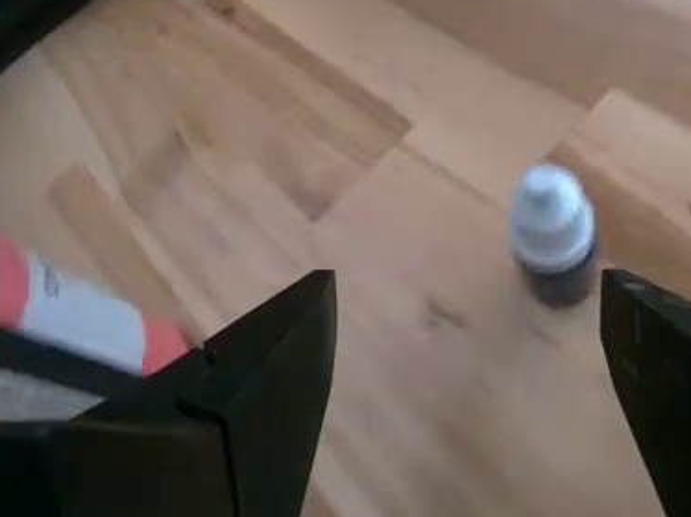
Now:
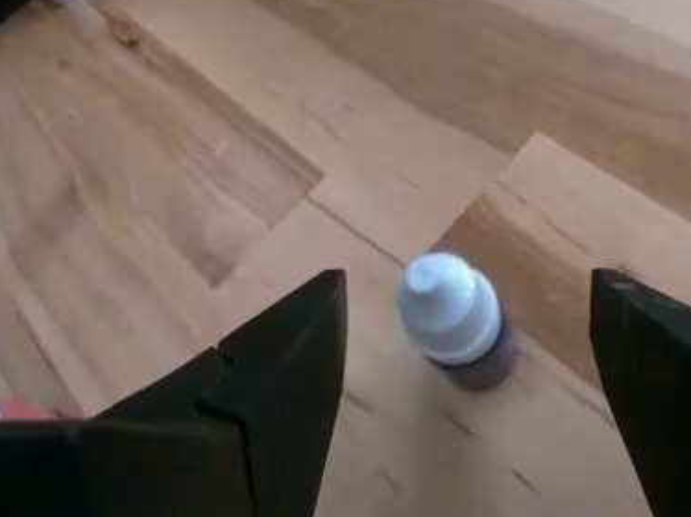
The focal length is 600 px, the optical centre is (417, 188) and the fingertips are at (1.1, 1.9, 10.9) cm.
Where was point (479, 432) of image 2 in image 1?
[562, 342]
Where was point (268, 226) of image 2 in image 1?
[362, 168]
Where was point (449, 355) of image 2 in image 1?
[546, 260]
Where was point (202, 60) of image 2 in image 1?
[293, 25]
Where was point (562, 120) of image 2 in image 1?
[635, 78]
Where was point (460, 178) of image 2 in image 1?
[541, 127]
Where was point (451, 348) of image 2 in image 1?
[551, 251]
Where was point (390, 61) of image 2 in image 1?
[472, 27]
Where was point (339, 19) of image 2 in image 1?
out of view
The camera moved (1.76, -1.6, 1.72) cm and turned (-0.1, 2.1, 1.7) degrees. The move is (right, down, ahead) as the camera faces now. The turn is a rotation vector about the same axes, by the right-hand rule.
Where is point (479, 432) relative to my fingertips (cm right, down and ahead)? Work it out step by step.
Same point in image 1: (562, 342)
Lens distortion: small
Corrected for the turn = (562, 342) rotated by (0.1, -2.1, -1.7) degrees = (543, 336)
Shift in y = 336 − 432 = -96 px
Pixels from centre = 336 − 188 = 148 px
Depth = (focal length × move down − pixels from centre × move ahead) ÷ shift = (600 × (-1.6) − 148 × 1.72) ÷ (-96) = (-960 − 254.56) ÷ (-96) = -1214.56 ÷ (-96) = 12.7 cm
Right of the camera = (x − centre x) × depth ÷ focal length = (479 − 417) × 12.7 ÷ 600 = 1.3 cm
Down from the camera = (y − centre y) × depth ÷ focal length = (432 − 188) × 12.7 ÷ 600 = 5.2 cm
From the fingertips = (right, down, depth) − fingertips = (1.3, 5.2, 12.7) − (1.1, 1.9, 10.9) = (0.2, 3.3, 1.8) cm
Would closing now pinch that exact spot? no
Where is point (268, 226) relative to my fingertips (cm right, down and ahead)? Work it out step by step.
Same point in image 1: (362, 168)
Lens distortion: small
Corrected for the turn = (362, 168) rotated by (0.1, -2.1, -1.7) degrees = (339, 169)
Shift in x = 339 − 268 = 71 px
Pixels from centre = 339 − 417 = -78 px
Depth = (focal length × move right − pixels from centre × move ahead) ÷ shift = (600 × 1.76 − (-78) × 1.72) ÷ 71 = (1056 − (-134.16)) ÷ 71 = 1190.16 ÷ 71 = 16.8 cm
Right of the camera = (x − centre x) × depth ÷ focal length = (268 − 417) × 16.8 ÷ 600 = -4.2 cm
Down from the camera = (y − centre y) × depth ÷ focal length = (226 − 188) × 16.8 ÷ 600 = 1.1 cm
From the fingertips = (right, down, depth) − fingertips = (-4.2, 1.1, 16.8) − (1.1, 1.9, 10.9) = (-5.3, -0.8, 5.9) cm
Would closing now pinch that exact spot? no
